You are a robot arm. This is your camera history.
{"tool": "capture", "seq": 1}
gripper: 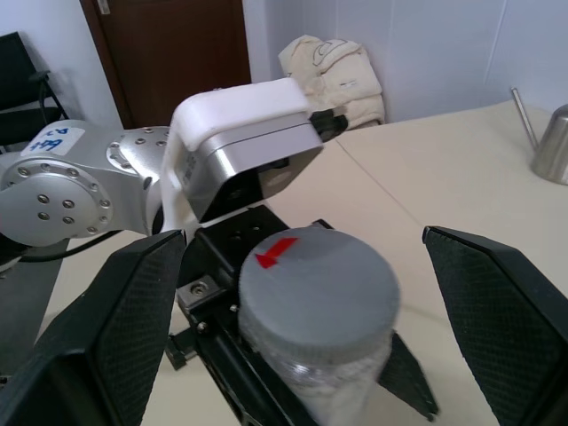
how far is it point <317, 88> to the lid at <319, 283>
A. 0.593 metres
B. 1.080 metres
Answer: B. 1.080 metres
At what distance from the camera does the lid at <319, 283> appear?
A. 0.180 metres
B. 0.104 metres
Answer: B. 0.104 metres
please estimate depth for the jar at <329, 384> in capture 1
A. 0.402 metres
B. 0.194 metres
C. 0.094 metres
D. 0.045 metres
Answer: C. 0.094 metres
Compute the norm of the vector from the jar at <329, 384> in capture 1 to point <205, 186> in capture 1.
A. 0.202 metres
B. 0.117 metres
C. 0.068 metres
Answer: C. 0.068 metres
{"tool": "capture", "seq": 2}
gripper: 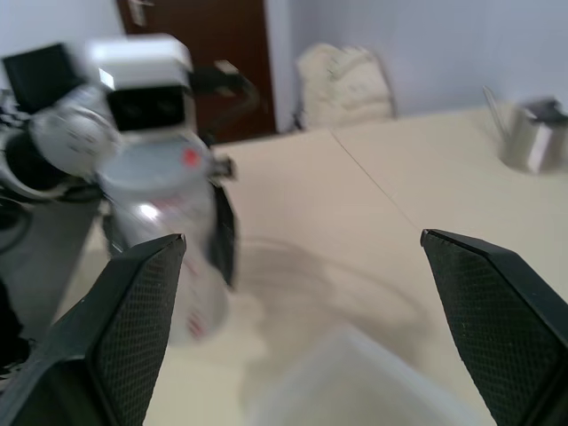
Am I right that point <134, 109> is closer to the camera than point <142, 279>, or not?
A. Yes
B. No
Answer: B. No
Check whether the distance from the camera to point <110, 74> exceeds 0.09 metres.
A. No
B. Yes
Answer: B. Yes
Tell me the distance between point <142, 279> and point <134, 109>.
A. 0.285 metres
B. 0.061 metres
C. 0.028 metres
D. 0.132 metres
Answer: D. 0.132 metres
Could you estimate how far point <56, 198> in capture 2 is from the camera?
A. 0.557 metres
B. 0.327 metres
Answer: B. 0.327 metres
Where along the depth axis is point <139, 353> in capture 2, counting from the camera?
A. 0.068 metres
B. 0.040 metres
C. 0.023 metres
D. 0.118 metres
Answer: A. 0.068 metres
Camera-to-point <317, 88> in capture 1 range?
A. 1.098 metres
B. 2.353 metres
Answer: A. 1.098 metres
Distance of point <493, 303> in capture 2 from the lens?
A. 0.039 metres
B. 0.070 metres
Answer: B. 0.070 metres
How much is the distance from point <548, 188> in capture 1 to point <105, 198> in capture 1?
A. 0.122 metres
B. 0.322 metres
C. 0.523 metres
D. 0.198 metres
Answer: C. 0.523 metres
